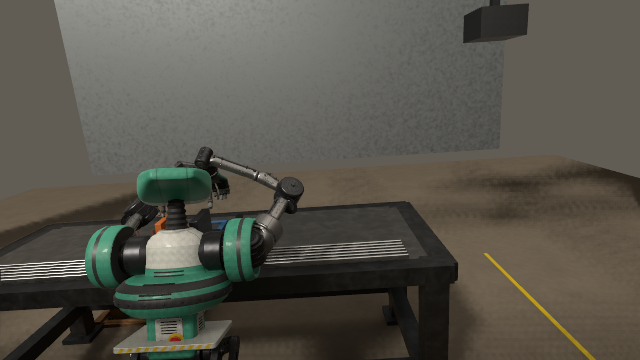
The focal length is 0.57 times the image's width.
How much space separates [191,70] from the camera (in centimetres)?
747.9

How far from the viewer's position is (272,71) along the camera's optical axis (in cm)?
748.8

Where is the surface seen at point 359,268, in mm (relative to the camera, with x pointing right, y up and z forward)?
(161, -360, 1497)

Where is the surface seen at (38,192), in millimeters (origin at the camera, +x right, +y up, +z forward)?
(-5160, -229, 6748)

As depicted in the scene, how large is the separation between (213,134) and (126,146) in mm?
1888

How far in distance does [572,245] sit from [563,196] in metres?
1.570

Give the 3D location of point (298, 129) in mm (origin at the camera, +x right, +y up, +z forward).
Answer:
(-454, 1066, 7772)

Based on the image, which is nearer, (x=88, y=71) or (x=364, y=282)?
(x=364, y=282)

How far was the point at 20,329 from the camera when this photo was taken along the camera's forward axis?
8.487 feet

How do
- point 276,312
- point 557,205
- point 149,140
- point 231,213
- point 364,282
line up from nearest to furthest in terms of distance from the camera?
point 364,282 < point 231,213 < point 276,312 < point 557,205 < point 149,140

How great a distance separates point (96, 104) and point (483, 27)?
796.9 centimetres

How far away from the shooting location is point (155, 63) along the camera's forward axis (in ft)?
24.422

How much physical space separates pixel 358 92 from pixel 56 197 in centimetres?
584.4

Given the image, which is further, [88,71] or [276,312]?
[88,71]

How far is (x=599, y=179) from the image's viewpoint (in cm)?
518.7

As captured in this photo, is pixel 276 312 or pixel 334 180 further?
pixel 334 180

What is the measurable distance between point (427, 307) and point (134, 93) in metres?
7.768

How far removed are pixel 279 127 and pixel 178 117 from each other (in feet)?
6.949

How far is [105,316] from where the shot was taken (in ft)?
8.505

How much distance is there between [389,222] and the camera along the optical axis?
1.973m

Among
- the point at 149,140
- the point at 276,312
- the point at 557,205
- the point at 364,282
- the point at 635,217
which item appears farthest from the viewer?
the point at 149,140

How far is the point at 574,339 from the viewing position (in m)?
2.116

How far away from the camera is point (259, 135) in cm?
780.0
